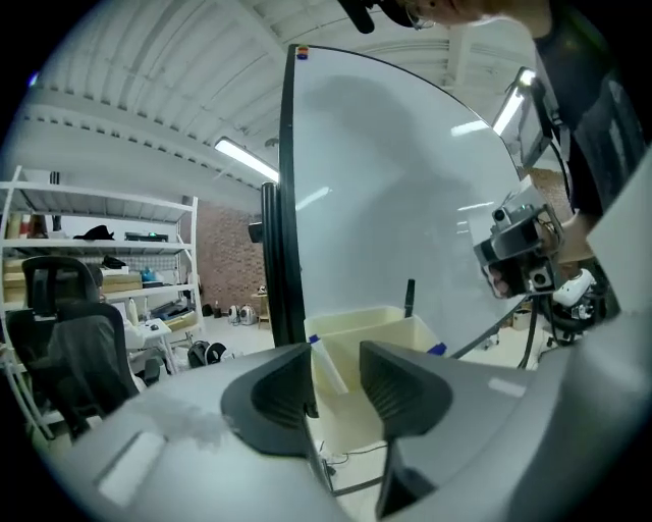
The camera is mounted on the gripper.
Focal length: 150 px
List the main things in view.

whiteboard, cream bin, markers, office chairs, shelving unit, gripper jaws, ceiling lights

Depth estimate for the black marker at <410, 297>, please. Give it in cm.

20.5 cm

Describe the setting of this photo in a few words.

an indoor workshop or lab

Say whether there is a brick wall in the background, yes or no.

yes

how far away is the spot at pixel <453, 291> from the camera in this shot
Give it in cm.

23.2 cm

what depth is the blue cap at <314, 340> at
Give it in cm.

14.8 cm

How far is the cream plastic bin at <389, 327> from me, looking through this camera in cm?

17.5 cm

